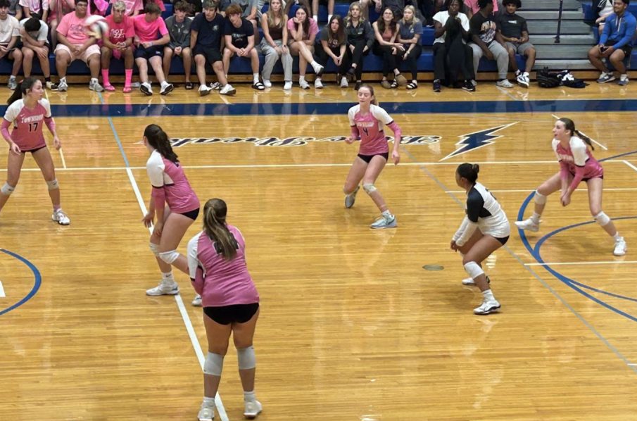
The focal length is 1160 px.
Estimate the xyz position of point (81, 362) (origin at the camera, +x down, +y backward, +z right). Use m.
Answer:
(1.31, -9.97, -2.04)

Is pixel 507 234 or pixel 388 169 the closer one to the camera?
pixel 507 234

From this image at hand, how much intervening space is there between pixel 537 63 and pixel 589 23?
192 centimetres

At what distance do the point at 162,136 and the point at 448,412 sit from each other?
3.58 m

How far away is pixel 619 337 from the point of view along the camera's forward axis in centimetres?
1083

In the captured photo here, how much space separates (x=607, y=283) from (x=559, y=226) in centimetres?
199

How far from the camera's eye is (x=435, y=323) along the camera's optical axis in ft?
36.4

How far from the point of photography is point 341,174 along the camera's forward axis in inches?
630

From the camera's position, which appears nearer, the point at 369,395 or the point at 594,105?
the point at 369,395

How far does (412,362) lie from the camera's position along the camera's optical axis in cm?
1018

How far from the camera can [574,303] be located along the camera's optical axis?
1164cm

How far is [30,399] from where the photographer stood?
9.24m

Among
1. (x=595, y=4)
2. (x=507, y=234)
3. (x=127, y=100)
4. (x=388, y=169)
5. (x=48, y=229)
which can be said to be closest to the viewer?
(x=507, y=234)

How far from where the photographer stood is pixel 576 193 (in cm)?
1548

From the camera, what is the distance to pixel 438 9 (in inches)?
886

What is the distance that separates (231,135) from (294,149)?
3.85ft

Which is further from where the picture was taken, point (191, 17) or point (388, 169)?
point (191, 17)

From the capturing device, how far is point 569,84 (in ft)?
72.5

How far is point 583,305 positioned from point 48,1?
12.7m

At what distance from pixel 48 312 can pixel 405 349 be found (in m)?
3.42

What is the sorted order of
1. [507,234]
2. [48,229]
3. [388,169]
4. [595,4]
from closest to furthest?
1. [507,234]
2. [48,229]
3. [388,169]
4. [595,4]

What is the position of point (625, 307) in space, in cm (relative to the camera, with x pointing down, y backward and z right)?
(96, -1157, 304)

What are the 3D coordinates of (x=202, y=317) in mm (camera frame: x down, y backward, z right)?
(1029, -11195, -1121)
